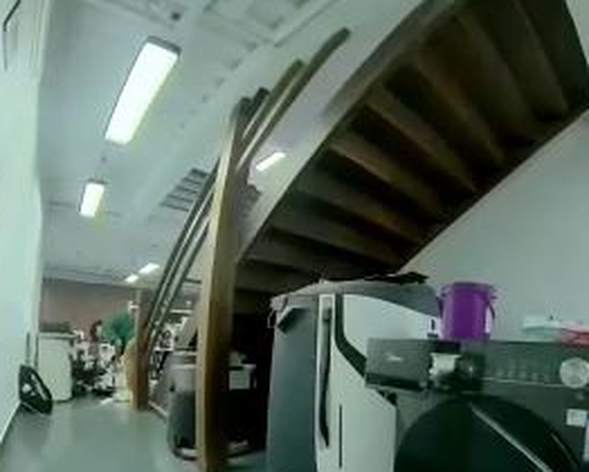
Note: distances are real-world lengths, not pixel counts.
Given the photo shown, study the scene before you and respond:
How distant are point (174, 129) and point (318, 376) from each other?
269.9cm

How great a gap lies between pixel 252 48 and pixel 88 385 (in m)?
4.228

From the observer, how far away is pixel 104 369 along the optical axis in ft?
13.567

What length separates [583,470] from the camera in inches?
15.20

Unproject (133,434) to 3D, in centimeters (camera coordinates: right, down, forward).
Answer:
(-139.0, 147.3, 245.3)

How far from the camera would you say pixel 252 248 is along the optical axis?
213.6cm

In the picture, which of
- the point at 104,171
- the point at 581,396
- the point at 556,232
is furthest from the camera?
the point at 104,171

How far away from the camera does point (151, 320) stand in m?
3.282

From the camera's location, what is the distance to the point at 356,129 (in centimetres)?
185.2

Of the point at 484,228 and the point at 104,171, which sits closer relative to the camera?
the point at 484,228

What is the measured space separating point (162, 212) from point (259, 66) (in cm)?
288.2

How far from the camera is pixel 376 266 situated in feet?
8.794

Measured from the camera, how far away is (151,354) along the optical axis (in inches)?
132.01

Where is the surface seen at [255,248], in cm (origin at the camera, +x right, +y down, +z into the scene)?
(-24.0, 7.2, 216.8)

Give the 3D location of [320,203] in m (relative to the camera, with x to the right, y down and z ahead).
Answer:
(0.150, -0.198, 2.126)

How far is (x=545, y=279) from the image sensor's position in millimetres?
1728

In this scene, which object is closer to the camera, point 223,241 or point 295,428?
point 295,428

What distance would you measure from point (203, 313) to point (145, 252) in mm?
3482

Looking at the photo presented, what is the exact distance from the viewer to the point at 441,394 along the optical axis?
2.329ft

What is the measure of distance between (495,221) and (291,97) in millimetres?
1508

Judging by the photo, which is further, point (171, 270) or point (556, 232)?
point (171, 270)

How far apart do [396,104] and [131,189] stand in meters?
3.525

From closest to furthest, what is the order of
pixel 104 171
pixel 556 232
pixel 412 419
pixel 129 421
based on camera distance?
pixel 412 419 → pixel 556 232 → pixel 129 421 → pixel 104 171
